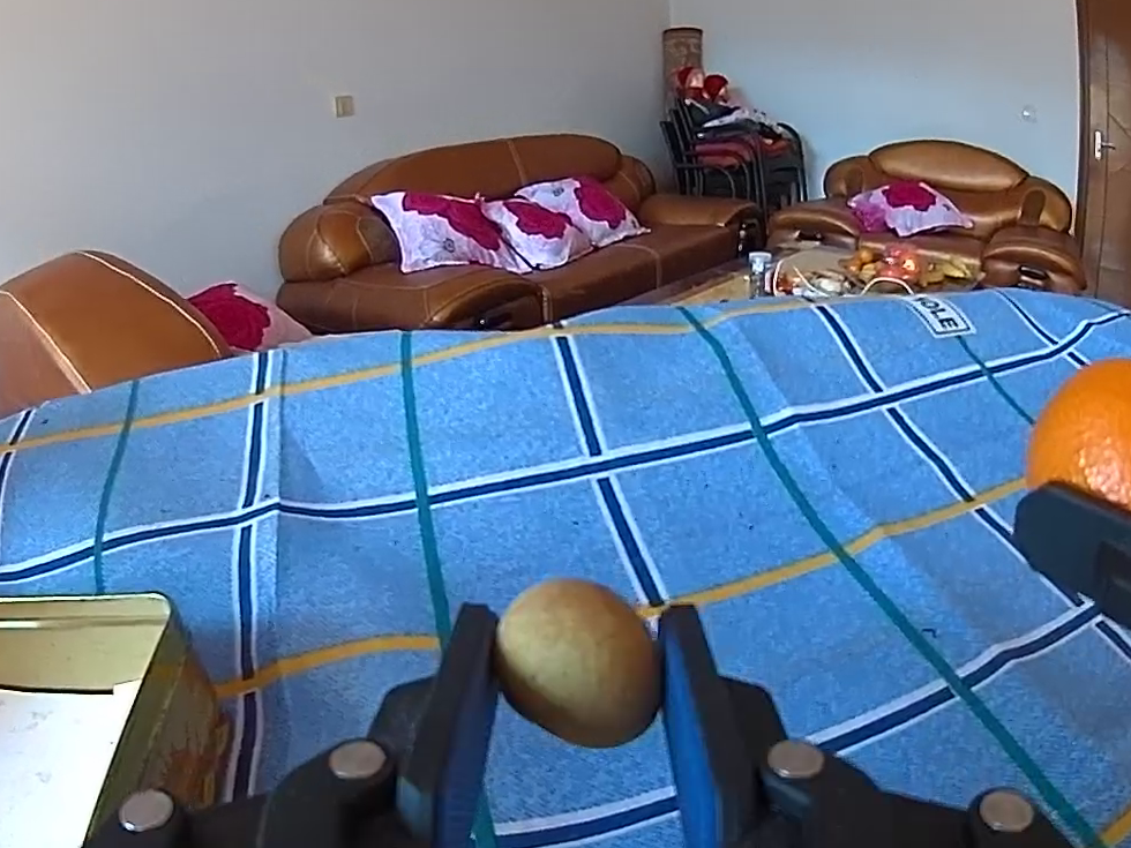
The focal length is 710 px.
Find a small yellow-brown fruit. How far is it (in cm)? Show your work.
Location: (574, 657)
Endpoints: (541, 725), (620, 598)
Size in pixels = √((620 − 541)² + (725 − 598)²) = 150 px
True size ≈ 2.4 cm
Distance from the camera = focal length × true size ÷ size in pixels = 710 × 2.4 ÷ 150 = 11.4 cm
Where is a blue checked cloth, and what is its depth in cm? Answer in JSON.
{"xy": [811, 474], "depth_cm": 31.0}
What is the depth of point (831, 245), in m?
3.007
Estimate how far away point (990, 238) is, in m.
2.865
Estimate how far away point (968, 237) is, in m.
2.869
